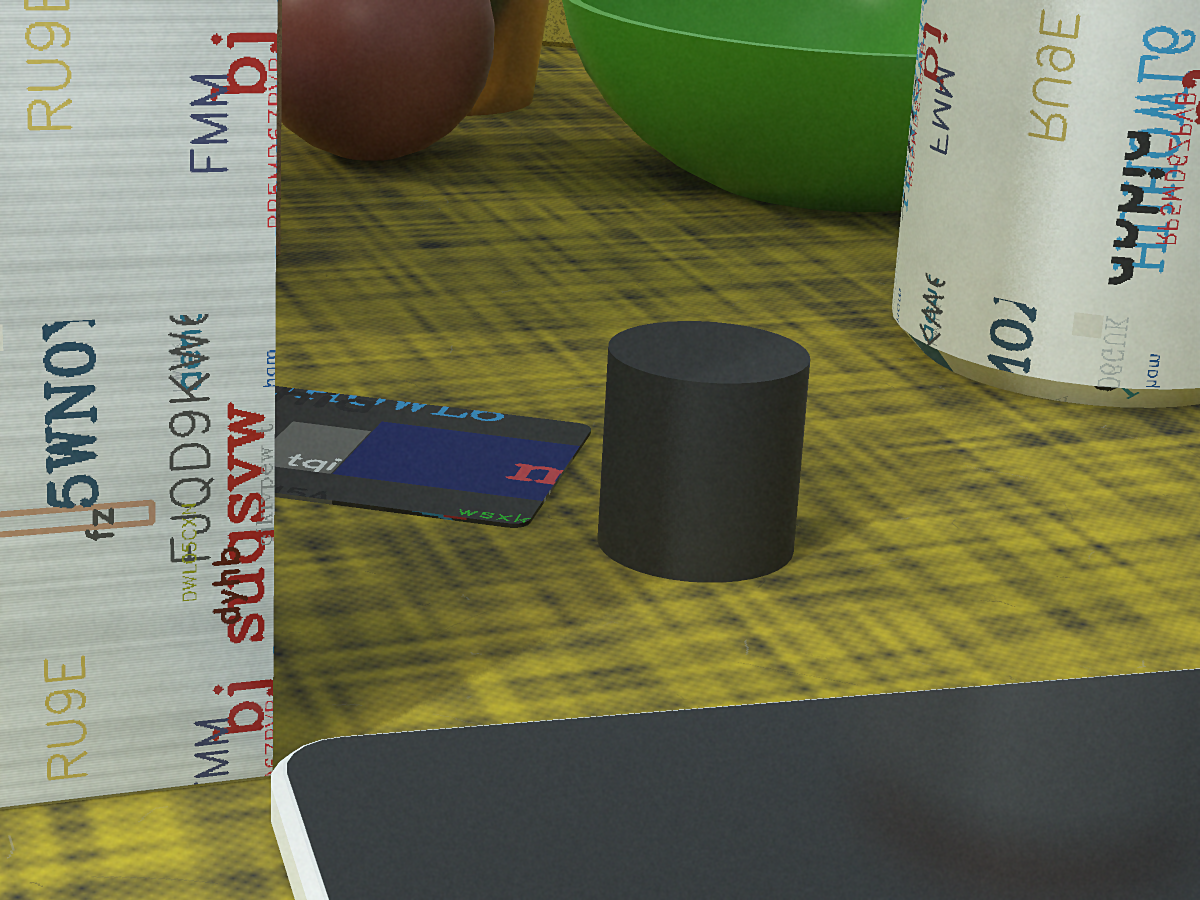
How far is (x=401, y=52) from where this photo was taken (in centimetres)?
61.1

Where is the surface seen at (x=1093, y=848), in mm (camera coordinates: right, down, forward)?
(61, 49, 295)

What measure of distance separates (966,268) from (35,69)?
250 millimetres

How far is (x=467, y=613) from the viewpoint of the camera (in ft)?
1.218

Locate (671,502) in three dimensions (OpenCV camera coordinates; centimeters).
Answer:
(1.1, 0.8, 38.4)

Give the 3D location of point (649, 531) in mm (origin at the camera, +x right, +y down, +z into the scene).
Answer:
(8, 13, 387)

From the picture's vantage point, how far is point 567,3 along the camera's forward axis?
62.1 cm

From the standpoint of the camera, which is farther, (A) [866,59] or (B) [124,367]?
(A) [866,59]

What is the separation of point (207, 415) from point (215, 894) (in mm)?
58

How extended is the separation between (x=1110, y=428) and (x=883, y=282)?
10.3 centimetres

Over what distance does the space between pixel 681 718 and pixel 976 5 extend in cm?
20.1

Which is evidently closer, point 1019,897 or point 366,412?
point 1019,897

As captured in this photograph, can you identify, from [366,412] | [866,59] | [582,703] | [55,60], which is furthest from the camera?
[866,59]

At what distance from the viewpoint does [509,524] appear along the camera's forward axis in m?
0.405

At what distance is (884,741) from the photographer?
1.047ft

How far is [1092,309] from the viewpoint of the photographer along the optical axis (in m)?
0.471

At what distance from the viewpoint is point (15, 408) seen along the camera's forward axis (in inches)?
11.34

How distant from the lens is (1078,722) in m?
0.328

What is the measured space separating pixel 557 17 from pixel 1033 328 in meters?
0.372

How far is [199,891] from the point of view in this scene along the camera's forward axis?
290mm

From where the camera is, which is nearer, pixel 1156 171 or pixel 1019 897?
pixel 1019 897

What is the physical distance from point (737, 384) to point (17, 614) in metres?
0.127

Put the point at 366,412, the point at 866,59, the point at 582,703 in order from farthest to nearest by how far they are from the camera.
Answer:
the point at 866,59
the point at 366,412
the point at 582,703
